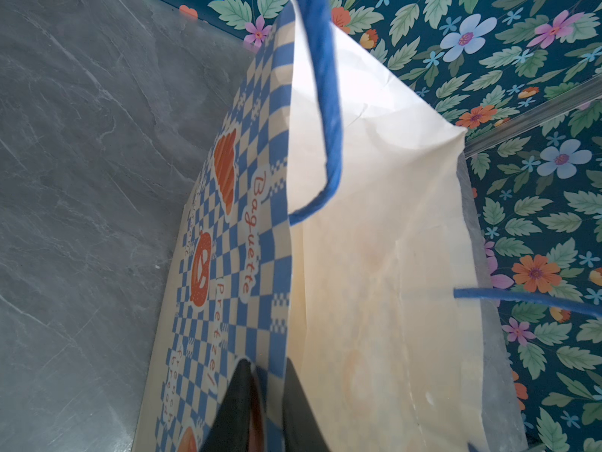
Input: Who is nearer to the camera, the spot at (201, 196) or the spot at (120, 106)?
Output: spot at (201, 196)
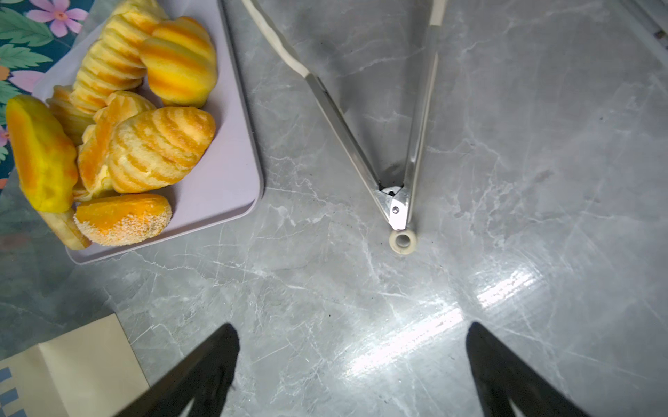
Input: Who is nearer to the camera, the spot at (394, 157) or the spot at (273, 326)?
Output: spot at (394, 157)
